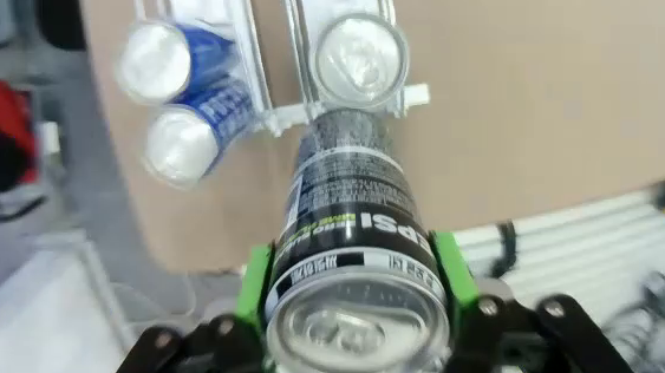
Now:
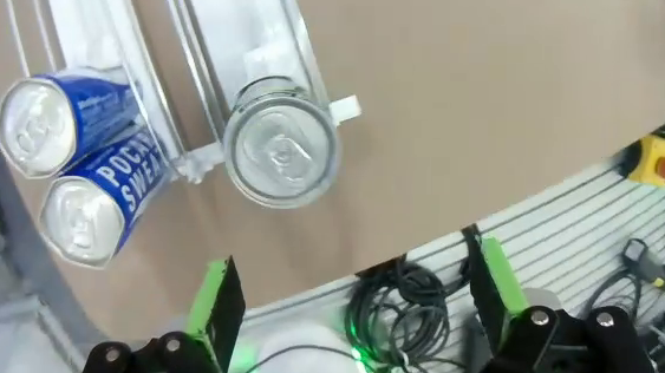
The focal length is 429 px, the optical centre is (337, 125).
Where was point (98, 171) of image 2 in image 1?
[201, 108]
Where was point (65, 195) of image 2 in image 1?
[167, 122]
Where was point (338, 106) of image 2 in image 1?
[410, 92]
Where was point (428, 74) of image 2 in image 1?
[493, 76]
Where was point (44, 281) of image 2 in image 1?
[93, 217]
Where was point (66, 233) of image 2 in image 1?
[161, 154]
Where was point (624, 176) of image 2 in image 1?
[659, 210]
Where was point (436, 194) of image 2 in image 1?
[482, 185]
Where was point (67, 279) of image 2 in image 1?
[135, 204]
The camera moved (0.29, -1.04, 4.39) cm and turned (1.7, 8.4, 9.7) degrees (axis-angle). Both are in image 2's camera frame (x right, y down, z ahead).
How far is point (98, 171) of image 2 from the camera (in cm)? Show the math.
Same point in image 1: (201, 108)
Lens distortion: too large to triangulate
Depth ≈ 20.0 cm
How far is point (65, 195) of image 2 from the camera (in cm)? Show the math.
Same point in image 1: (167, 122)
Lens distortion: too large to triangulate
Depth ≈ 18.7 cm
